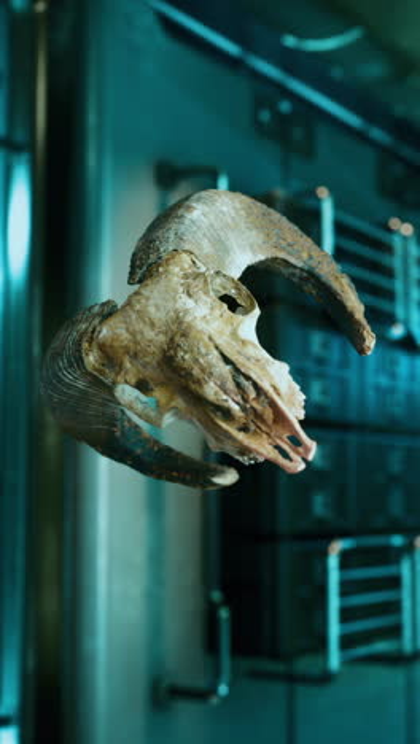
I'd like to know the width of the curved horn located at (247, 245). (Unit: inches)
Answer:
2.9 in.
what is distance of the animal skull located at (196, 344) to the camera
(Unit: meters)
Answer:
1.223 m.
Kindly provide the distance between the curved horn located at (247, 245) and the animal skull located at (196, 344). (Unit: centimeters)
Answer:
21.4 cm.
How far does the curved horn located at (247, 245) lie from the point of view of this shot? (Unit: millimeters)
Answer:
1405 mm.
